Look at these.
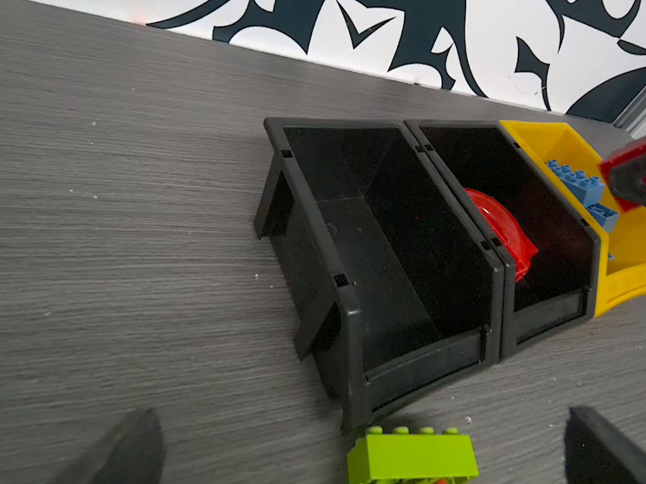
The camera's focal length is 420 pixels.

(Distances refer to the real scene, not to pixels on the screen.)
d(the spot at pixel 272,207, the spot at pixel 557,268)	249 mm
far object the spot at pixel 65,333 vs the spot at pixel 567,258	the spot at pixel 567,258
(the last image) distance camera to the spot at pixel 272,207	285 mm
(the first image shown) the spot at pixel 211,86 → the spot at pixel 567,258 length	364 mm
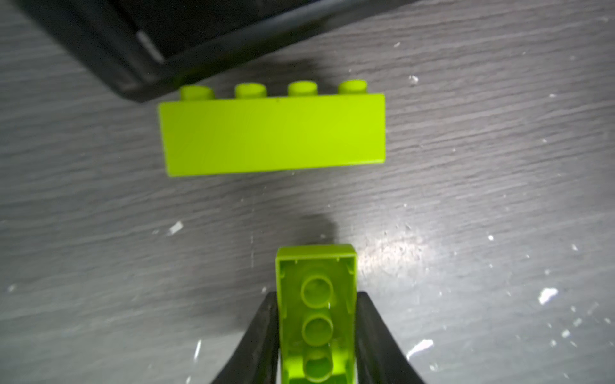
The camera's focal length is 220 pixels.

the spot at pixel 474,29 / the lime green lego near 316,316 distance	132 mm
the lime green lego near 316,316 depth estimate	85 mm
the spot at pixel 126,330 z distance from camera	98 mm
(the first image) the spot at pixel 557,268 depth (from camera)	347 mm
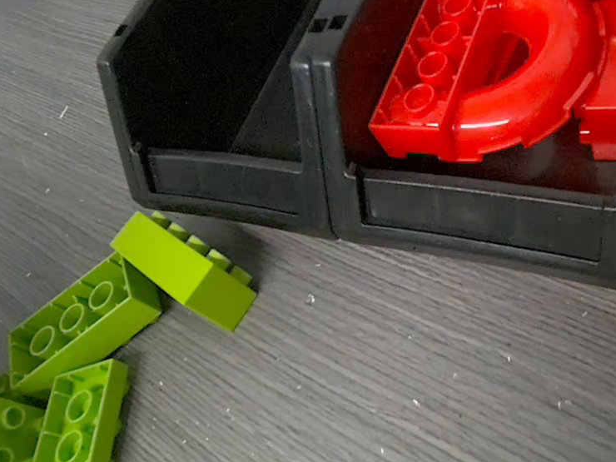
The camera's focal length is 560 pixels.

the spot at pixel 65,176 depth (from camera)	409 mm
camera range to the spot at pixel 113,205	369 mm
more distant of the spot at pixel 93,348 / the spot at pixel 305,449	the spot at pixel 93,348
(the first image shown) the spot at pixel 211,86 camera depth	415 mm
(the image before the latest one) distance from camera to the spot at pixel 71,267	92 mm
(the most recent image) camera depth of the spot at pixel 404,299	233 mm
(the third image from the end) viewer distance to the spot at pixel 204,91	407 mm
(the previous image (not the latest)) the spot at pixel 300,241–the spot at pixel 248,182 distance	35 mm
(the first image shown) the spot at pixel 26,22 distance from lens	387 mm
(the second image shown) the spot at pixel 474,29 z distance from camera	93 mm
